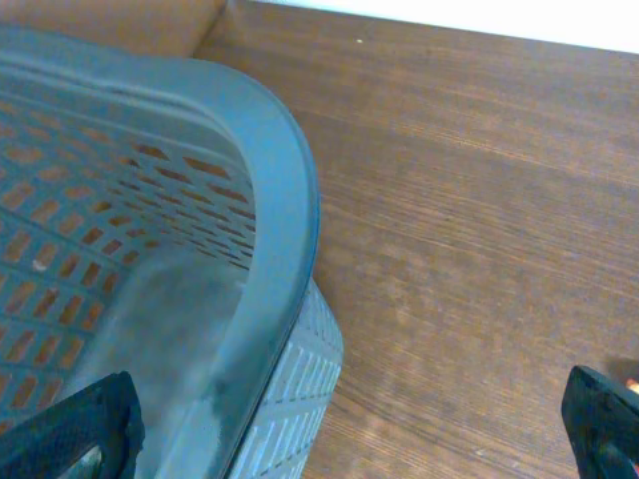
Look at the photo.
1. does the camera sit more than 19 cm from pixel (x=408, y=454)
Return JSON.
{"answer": true}
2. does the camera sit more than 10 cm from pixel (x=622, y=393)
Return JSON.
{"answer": false}
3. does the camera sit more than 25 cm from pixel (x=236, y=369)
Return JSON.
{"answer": false}
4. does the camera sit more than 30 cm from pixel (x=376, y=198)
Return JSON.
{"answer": true}
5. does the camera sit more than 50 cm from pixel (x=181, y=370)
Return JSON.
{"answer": false}
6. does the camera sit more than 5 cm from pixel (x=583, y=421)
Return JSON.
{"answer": true}
